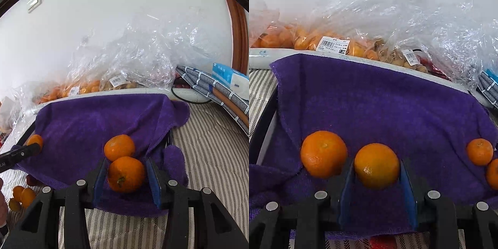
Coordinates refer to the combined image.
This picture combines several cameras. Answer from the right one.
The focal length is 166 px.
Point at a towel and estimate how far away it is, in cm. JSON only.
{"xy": [379, 110], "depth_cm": 21.7}
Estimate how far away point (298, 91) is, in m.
0.175
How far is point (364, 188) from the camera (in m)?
0.138
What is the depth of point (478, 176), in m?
0.183
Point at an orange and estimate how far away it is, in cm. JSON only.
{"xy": [376, 166], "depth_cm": 10.6}
